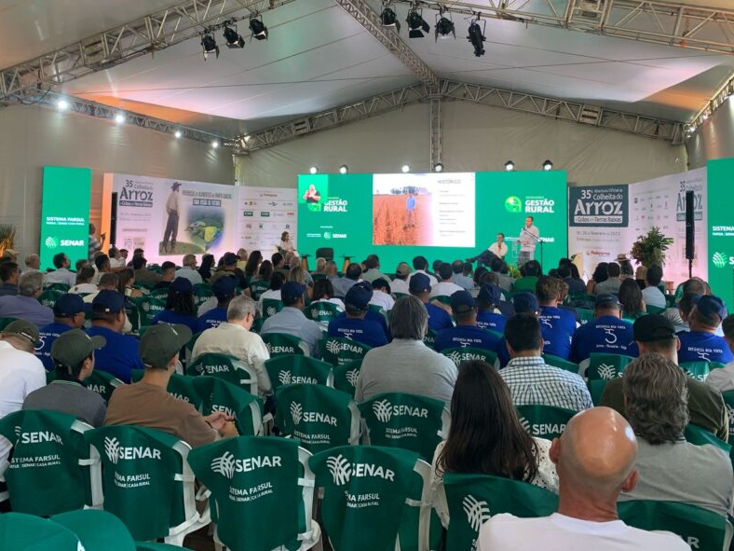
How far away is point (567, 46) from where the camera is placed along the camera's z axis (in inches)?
434

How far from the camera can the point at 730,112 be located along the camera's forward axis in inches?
424

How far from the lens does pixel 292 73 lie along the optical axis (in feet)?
43.8

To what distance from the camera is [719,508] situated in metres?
2.10

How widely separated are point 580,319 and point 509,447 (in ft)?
13.9

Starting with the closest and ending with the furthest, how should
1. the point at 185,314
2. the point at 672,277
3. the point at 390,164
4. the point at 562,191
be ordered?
1. the point at 185,314
2. the point at 672,277
3. the point at 562,191
4. the point at 390,164

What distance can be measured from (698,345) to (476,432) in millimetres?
2636

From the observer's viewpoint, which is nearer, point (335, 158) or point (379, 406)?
point (379, 406)

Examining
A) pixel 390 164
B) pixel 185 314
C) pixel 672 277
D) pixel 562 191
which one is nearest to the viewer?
pixel 185 314

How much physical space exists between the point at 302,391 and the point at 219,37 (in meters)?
9.72

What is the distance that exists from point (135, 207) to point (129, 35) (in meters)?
4.24

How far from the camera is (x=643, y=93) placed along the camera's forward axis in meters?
13.1

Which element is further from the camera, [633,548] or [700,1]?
[700,1]

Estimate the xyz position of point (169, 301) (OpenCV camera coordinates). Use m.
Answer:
(-1.57, 0.21, 5.32)

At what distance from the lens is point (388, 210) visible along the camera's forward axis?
629 inches

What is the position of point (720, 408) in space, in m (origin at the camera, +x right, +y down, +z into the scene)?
(1.41, 0.53, 2.76)

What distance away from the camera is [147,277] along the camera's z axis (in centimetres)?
891

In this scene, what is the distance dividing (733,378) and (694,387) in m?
0.75

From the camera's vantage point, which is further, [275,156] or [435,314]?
[275,156]

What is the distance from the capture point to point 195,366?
4.11 m

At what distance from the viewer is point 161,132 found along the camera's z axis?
15.7 metres

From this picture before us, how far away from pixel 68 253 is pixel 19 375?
10990 mm

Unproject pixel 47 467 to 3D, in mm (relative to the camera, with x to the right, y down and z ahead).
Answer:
(-1266, 759, 2614)
